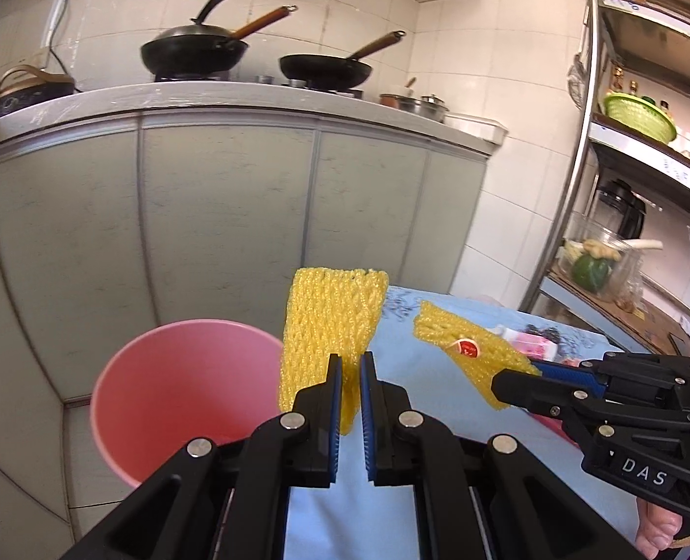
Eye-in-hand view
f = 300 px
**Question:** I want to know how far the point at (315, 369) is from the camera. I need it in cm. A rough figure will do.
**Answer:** 14 centimeters

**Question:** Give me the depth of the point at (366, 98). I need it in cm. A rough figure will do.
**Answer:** 125 centimeters

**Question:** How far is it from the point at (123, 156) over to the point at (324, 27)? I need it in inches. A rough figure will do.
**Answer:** 41 inches

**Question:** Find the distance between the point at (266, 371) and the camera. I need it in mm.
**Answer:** 335 millimeters

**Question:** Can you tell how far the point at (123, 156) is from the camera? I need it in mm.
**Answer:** 425 millimeters

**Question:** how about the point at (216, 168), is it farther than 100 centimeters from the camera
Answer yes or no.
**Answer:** no

